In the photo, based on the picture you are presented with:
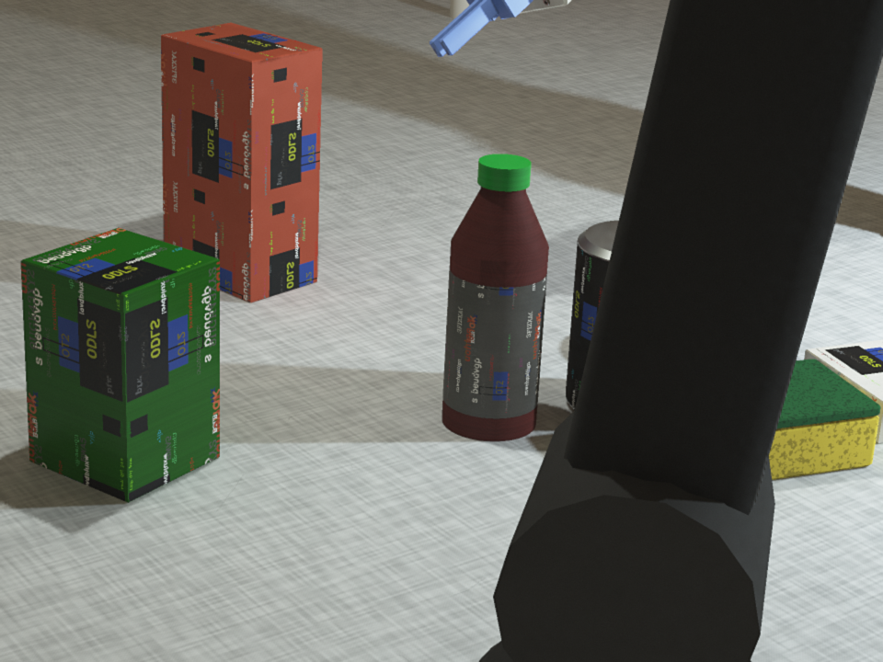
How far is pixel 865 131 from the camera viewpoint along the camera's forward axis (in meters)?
1.732

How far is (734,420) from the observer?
0.674 meters

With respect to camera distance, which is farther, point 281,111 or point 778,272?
point 281,111

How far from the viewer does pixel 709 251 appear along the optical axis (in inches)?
25.40

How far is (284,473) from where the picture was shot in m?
1.011

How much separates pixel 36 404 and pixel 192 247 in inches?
11.98

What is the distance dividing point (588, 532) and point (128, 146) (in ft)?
3.232

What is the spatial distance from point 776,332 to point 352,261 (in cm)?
70.0

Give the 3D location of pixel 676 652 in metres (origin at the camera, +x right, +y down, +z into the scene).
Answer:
(0.089, 0.122, 0.689)

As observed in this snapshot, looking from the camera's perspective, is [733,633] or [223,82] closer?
[733,633]

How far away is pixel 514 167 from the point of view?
3.334 feet

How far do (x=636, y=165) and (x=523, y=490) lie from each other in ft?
1.215

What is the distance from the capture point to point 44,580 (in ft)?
2.929

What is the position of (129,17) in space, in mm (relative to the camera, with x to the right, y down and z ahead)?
(-351, -352, 2035)

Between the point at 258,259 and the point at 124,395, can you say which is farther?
the point at 258,259

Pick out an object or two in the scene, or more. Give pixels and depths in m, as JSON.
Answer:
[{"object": "bottle", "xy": [496, 308], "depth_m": 1.030}]

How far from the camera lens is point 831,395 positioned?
1.050m

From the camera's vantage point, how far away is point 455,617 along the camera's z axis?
2.882 ft
